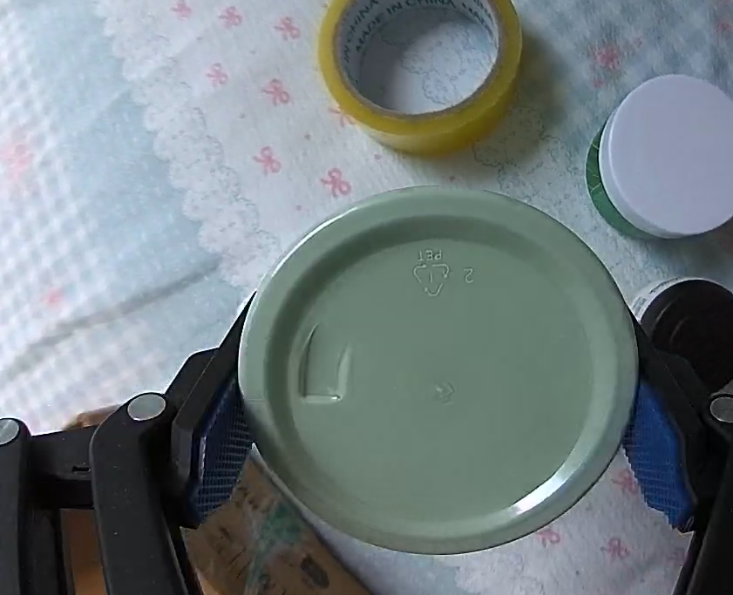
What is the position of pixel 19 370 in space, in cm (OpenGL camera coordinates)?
(-24.4, -6.7, -32.0)

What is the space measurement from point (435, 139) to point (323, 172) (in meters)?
0.067

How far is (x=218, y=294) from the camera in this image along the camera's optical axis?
11.32 inches

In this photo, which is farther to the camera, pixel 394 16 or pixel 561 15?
pixel 394 16

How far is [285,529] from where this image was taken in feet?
0.845

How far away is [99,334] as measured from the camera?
0.304 meters

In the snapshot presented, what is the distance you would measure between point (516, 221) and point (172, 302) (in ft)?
0.822

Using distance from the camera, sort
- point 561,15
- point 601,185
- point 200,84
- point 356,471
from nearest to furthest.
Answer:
point 356,471 → point 601,185 → point 561,15 → point 200,84

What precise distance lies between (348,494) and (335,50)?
0.208 m

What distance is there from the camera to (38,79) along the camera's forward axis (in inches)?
12.50

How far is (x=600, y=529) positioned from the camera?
9.73 inches

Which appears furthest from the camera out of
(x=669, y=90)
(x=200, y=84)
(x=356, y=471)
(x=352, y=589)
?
(x=200, y=84)

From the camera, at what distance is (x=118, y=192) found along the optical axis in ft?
0.981

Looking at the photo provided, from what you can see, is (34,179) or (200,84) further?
(34,179)

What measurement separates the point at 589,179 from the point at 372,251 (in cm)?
19.2

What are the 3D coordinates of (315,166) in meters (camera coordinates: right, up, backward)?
(-0.027, 0.067, -0.274)

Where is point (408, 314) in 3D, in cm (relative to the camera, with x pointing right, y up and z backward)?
(0.7, -0.3, -8.8)

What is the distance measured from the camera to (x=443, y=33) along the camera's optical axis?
10.16 inches

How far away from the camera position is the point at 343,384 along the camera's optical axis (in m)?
0.090

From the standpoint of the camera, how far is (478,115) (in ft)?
0.722

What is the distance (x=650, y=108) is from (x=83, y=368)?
0.345 m

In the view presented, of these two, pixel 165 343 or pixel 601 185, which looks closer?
pixel 601 185

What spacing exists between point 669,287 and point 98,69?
1.177 feet
